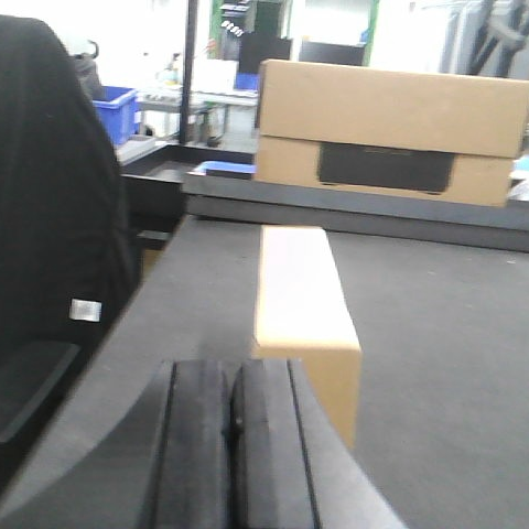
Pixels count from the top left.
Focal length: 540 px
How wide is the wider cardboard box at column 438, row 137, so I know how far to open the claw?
21.8 cm

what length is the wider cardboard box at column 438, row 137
46.1 cm

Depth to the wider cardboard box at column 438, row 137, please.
96.9 cm

